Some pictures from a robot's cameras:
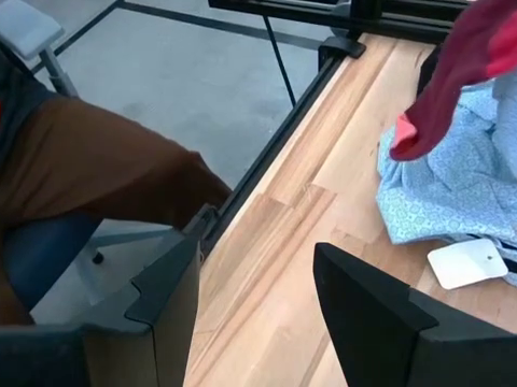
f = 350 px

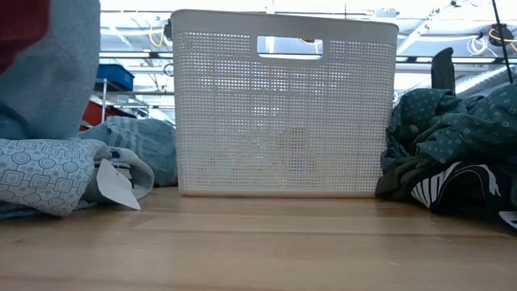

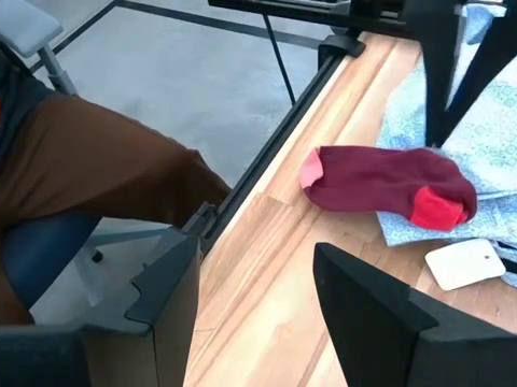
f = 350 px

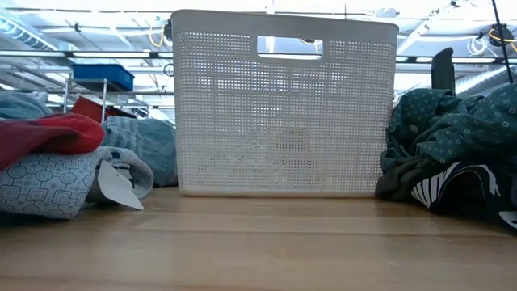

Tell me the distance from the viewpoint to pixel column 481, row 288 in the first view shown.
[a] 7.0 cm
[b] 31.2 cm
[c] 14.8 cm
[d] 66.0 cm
[b] 31.2 cm

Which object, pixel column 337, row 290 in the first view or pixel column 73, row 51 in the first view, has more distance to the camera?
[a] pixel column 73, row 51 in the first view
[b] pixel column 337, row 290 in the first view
[a] pixel column 73, row 51 in the first view

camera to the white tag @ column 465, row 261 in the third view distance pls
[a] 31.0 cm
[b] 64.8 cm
[a] 31.0 cm

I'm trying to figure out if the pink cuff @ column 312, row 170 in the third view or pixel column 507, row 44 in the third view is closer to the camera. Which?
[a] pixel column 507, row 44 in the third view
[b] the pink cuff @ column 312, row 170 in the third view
[a] pixel column 507, row 44 in the third view

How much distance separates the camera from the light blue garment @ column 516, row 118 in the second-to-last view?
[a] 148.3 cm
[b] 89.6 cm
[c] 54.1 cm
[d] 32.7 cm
[d] 32.7 cm

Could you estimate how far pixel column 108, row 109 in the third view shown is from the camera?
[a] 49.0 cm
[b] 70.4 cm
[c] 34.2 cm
[b] 70.4 cm

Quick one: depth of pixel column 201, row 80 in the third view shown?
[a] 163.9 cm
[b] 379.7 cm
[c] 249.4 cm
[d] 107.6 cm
[a] 163.9 cm

